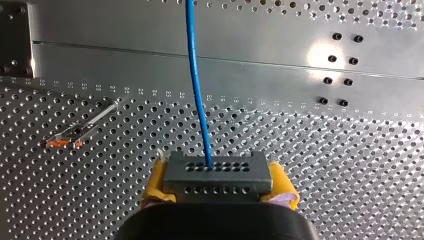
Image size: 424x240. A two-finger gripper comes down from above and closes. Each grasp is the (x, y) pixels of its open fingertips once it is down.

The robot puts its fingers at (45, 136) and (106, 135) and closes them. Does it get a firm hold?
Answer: Yes

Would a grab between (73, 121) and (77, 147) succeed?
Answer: Yes

